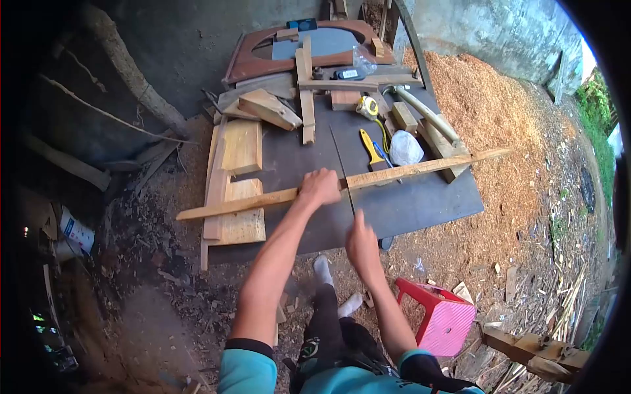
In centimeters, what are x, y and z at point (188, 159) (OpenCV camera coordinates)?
(-103.1, -34.8, 131.6)

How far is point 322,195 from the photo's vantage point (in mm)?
384

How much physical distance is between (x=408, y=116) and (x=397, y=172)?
0.650 feet

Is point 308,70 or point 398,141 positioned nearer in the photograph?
point 398,141

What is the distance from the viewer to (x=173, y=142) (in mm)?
1335

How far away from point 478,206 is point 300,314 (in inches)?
44.01

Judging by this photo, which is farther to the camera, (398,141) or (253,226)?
(398,141)

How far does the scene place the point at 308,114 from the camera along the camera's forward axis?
0.552 m

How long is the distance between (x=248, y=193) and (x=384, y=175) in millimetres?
323

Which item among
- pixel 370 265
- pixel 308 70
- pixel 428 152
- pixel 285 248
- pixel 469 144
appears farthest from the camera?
pixel 469 144

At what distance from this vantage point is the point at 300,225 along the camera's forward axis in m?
0.326

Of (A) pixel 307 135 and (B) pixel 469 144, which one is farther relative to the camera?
(B) pixel 469 144

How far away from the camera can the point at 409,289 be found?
0.896 metres

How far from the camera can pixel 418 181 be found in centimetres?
49.5

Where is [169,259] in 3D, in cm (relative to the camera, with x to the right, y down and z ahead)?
(-117.5, 44.3, 121.8)

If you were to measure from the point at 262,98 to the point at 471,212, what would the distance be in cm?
69.2

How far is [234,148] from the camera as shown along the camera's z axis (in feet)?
1.720

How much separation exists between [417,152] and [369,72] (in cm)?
37.8

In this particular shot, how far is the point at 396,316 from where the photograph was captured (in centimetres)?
30.8

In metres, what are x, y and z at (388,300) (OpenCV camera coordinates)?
(0.126, 0.177, 0.323)

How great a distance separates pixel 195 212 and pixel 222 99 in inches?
19.11

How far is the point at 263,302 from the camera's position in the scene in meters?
0.221

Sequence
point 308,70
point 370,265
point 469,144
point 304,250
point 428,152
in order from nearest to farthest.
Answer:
point 370,265
point 304,250
point 428,152
point 308,70
point 469,144
